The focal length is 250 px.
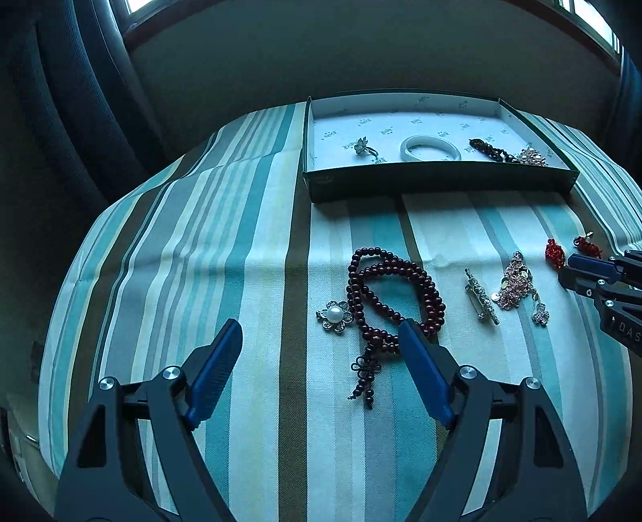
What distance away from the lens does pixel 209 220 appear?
0.225 metres

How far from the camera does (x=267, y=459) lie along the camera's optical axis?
0.104 meters

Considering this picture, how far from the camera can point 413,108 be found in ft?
0.993

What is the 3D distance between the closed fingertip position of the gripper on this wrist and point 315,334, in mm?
20

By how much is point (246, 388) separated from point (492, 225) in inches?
8.77

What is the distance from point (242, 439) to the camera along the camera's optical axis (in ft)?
0.369

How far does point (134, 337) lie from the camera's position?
161 mm

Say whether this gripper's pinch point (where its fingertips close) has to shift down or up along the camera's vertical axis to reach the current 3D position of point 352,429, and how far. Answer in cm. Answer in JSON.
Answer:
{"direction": "down", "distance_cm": 5.7}

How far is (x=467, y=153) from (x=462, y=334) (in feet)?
0.695

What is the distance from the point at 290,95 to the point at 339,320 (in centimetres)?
68.5

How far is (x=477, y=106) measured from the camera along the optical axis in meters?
0.282

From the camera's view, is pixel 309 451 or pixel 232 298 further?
pixel 232 298

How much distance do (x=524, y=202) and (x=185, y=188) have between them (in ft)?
1.283

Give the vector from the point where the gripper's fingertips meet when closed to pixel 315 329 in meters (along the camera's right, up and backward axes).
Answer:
(-0.003, -0.008, -0.018)

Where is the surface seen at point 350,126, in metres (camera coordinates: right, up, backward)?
(0.039, 0.176, -0.290)

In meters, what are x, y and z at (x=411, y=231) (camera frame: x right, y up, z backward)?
(0.069, 0.022, -0.180)

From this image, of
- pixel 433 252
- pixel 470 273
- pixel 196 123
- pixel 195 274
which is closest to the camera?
pixel 470 273

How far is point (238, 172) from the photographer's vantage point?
0.268m

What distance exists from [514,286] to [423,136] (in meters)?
0.193

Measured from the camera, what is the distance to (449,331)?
0.132 meters

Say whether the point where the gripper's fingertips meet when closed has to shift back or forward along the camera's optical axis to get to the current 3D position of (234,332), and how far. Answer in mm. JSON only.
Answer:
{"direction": "back", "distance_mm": 29}

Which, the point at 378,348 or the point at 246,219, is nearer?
the point at 378,348

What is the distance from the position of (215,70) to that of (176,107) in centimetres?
18.2

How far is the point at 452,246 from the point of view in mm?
166

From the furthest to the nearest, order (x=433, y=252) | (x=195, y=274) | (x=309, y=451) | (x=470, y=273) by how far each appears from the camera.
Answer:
(x=195, y=274)
(x=433, y=252)
(x=470, y=273)
(x=309, y=451)

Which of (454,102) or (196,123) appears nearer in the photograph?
(454,102)

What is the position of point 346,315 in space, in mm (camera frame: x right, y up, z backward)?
(16, -34, -148)
